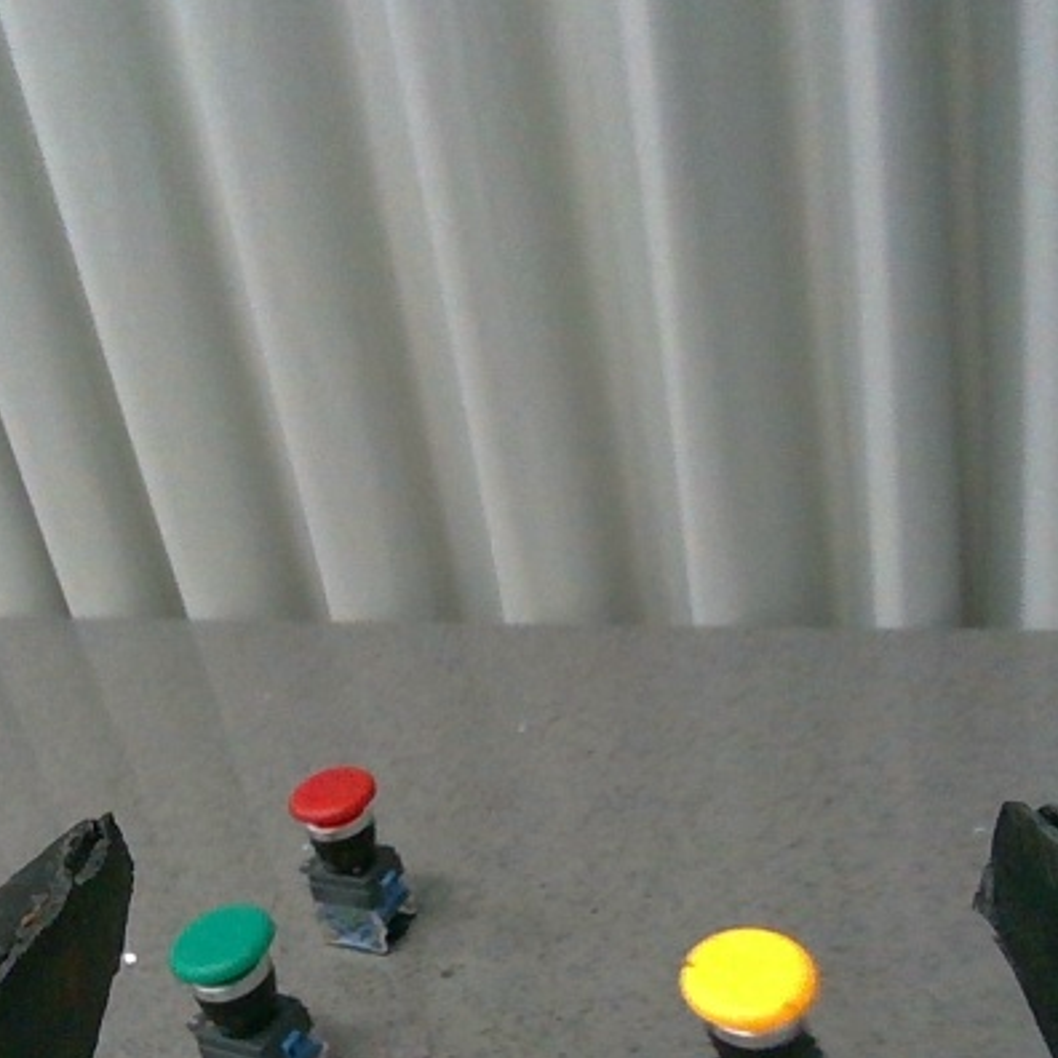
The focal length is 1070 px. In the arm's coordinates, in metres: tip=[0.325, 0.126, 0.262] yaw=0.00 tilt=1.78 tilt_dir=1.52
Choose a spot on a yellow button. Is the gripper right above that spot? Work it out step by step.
Yellow button: pixel (757, 1053)
Where the gripper would land: below the picture
Offset right in the picture ≈ 0.047 m
Offset up in the picture ≈ 0.164 m
Picture right, in the arm's axes = (cos(yaw), sin(yaw)) = (cos(0.00), sin(0.00)) = (1.000, 0.000)
Picture up, in the arm's axes = (-sin(yaw), cos(yaw)) = (0.000, 1.000)
Move = offset right · picture right + offset up · picture up = 0.047 · (1.000, 0.000) + 0.164 · (0.000, 1.000) = (0.047, 0.164) m
Goal = tip + move = (0.325, 0.126) + (0.047, 0.164) = (0.372, 0.290) m
Distance to move = √(0.047² + 0.164²) = 0.171 m
Lined up (within 0.02 m)? 0.171 ≥ 0.02, so no
